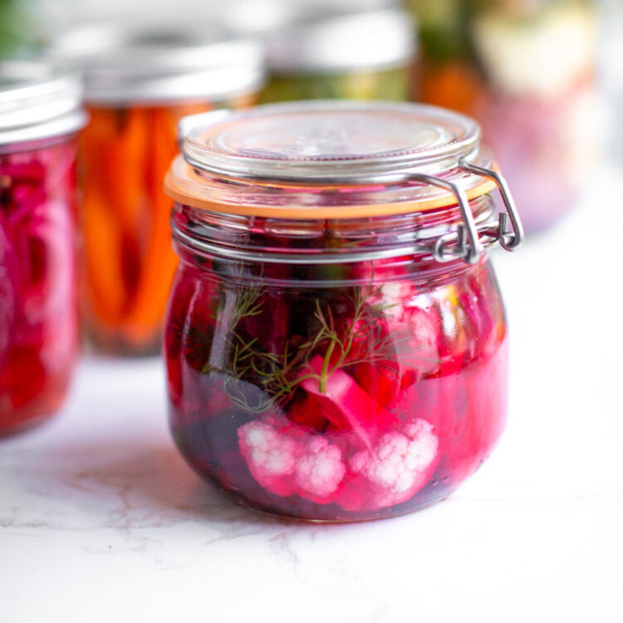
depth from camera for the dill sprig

Approx. 38.8 cm

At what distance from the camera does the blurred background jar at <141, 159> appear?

Approx. 52.5 cm

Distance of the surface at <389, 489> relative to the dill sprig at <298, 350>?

Approx. 5.0 cm

